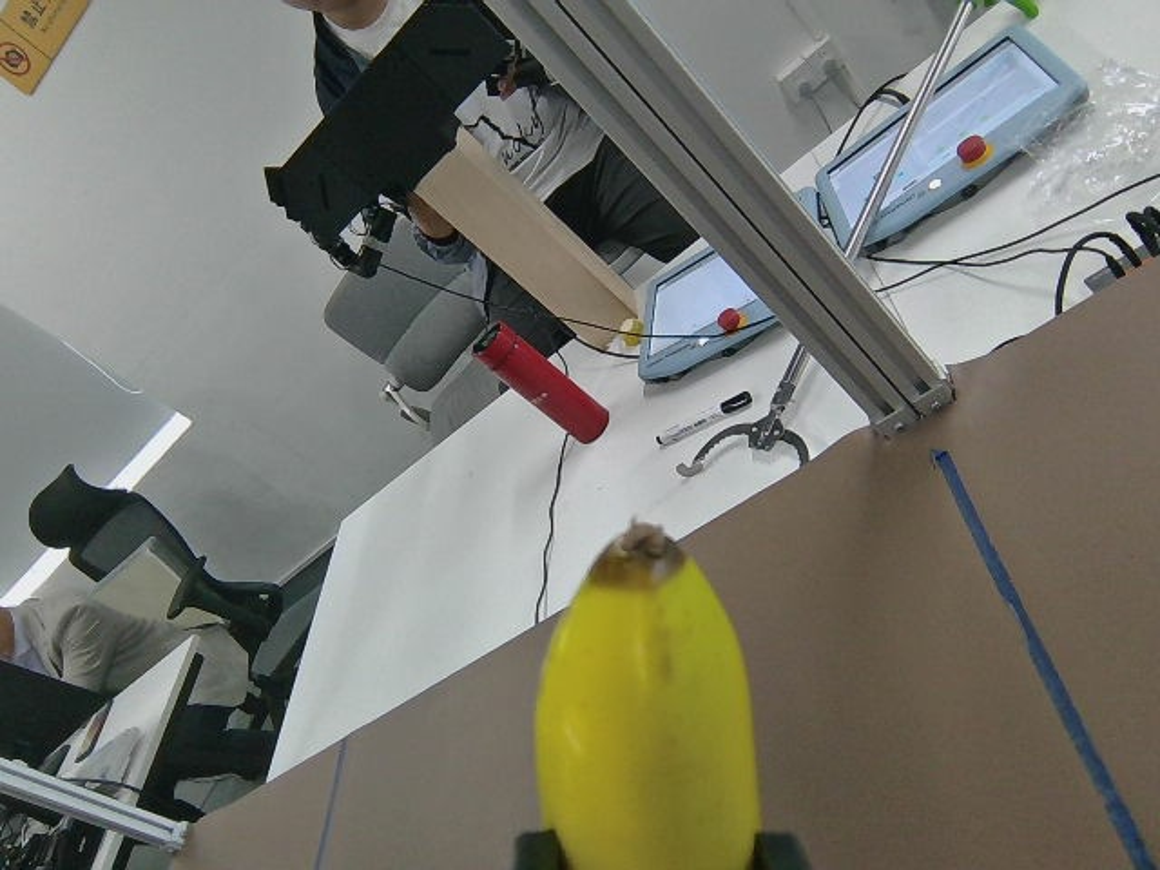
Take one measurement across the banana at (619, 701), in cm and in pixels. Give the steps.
Physical span ≈ 3.6 cm
Opposite edges: (537, 708), (747, 692)
Span in pixels = sqrt((747 - 537)^2 + (708 - 692)^2) = 211 px
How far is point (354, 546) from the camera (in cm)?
167.6
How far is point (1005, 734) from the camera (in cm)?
50.4
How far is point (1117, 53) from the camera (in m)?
0.912
